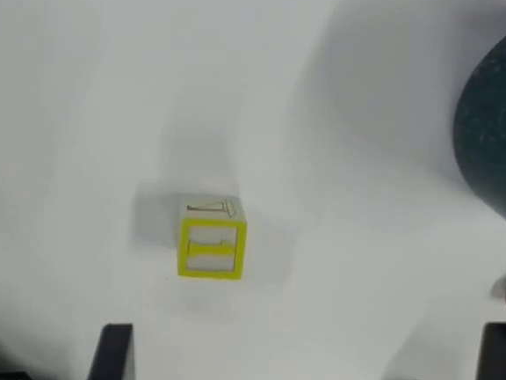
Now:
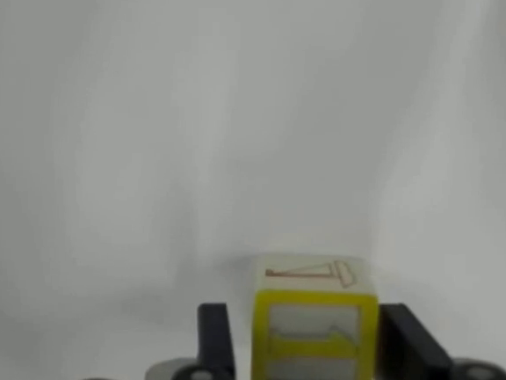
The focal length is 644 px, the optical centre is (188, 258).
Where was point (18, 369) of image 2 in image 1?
[3, 245]
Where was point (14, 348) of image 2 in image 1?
[2, 232]
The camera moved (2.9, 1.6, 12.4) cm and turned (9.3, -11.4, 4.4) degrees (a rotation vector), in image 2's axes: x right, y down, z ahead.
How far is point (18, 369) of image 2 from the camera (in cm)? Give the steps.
Same point in image 1: (3, 245)
Lens distortion: small
With the camera's turn undone = (3, 245) rotated by (-9.3, 11.4, -4.4) degrees = (138, 358)
Shift in x = 138 - 18 = 120 px
Pixels from centre = 138 - 188 = -50 px
Depth = (focal length × move right - pixels from centre × move ahead) / shift = (644 × 2.9 - (-50) × 12.4) / 120 = (1867.6 - (-620)) / 120 = 2487.6 / 120 = 20.7 cm
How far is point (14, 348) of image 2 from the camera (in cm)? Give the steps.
Same point in image 1: (2, 232)
Lens distortion: small
With the camera's turn undone = (2, 232) rotated by (-9.3, 11.4, -4.4) degrees = (137, 345)
Shift in x = 137 - 14 = 123 px
Pixels from centre = 137 - 188 = -51 px
Depth = (focal length × move right - pixels from centre × move ahead) / shift = (644 × 2.9 - (-51) × 12.4) / 123 = (1867.6 - (-632.4)) / 123 = 2500 / 123 = 20.3 cm
